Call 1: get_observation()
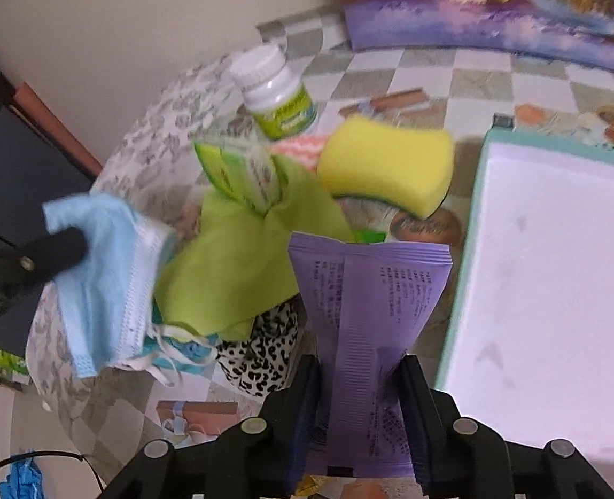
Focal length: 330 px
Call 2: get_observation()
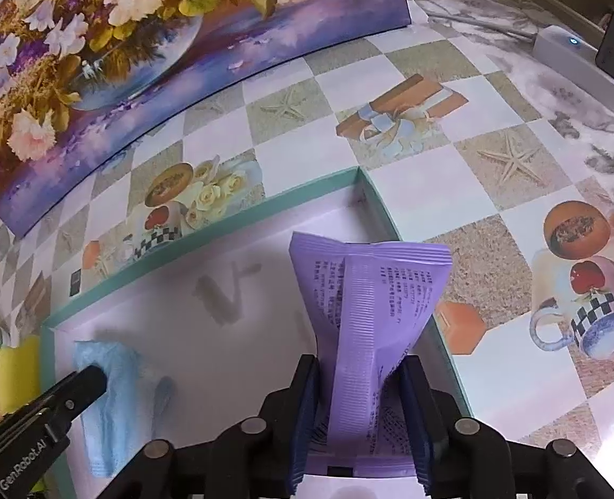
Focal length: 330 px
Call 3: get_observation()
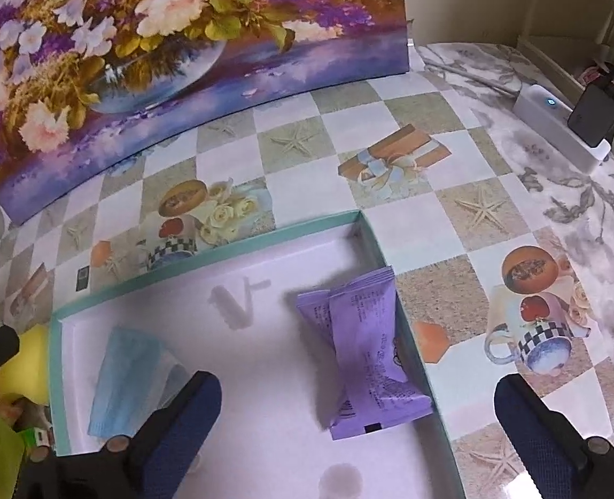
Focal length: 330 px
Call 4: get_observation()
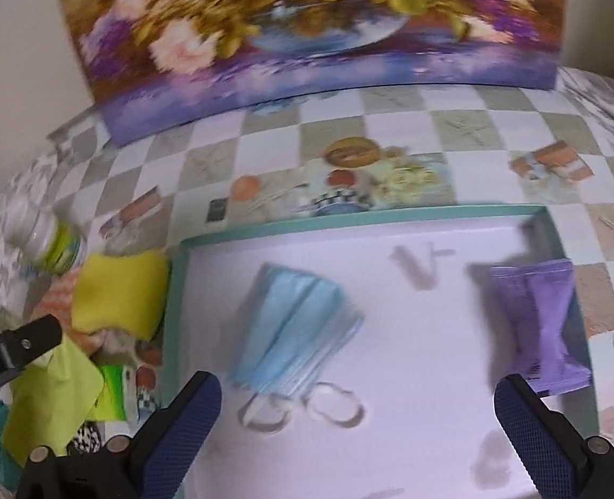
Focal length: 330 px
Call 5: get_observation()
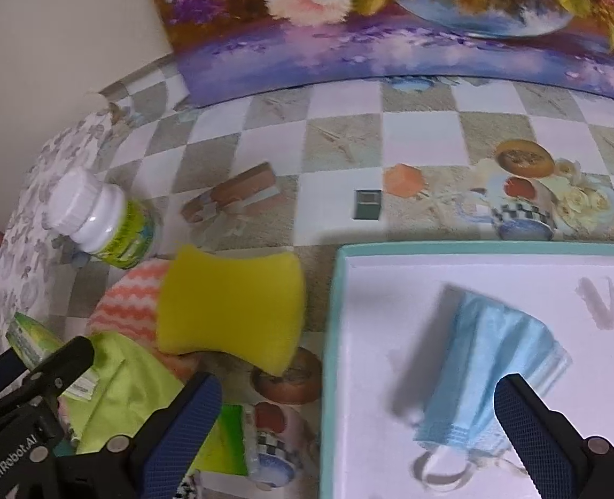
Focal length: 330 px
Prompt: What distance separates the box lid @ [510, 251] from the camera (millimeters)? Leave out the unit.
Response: 173

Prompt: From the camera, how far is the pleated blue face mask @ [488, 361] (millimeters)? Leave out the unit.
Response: 147

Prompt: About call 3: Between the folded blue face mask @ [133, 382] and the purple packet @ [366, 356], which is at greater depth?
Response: folded blue face mask

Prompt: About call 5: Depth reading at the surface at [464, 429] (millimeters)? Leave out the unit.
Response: 129

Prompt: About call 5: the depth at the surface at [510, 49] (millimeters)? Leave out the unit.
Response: 223

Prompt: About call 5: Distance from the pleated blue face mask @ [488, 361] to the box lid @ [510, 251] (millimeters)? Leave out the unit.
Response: 71

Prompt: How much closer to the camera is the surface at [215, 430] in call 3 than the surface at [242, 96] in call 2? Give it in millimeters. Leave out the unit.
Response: 93

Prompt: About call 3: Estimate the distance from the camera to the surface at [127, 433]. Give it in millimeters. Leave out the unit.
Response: 184

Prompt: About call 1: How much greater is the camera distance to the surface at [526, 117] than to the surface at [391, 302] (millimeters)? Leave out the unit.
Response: 136

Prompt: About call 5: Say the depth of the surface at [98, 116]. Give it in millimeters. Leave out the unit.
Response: 444

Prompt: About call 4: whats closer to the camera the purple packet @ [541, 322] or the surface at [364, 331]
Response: purple packet @ [541, 322]

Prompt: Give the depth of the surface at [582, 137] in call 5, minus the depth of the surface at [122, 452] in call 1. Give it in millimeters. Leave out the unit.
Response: -39

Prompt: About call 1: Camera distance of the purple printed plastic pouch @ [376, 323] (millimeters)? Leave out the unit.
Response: 97

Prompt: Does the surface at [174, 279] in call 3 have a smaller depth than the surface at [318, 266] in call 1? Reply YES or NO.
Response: NO

